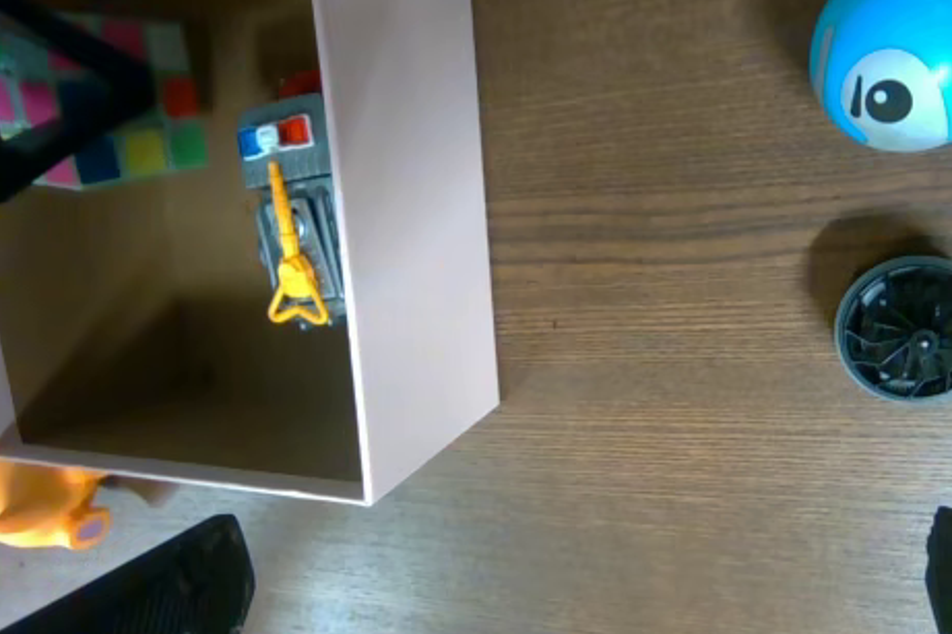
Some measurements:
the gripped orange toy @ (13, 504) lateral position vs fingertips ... left by 290 millimetres
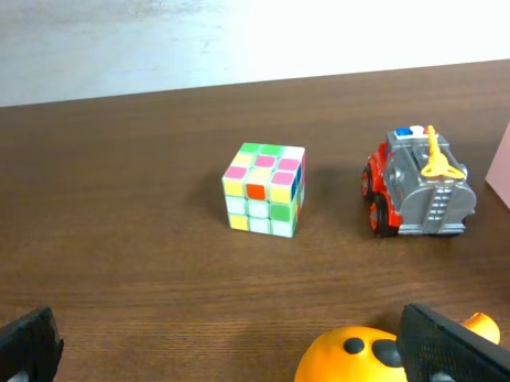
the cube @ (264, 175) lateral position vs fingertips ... right by 26 millimetres
